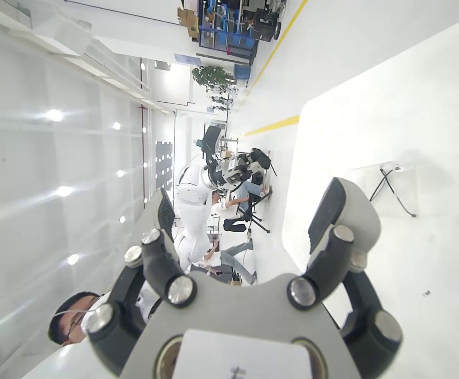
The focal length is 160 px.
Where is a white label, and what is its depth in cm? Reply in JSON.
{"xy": [208, 354], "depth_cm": 4.3}
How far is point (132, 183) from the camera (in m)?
5.547
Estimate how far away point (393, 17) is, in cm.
97.0
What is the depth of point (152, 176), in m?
6.392
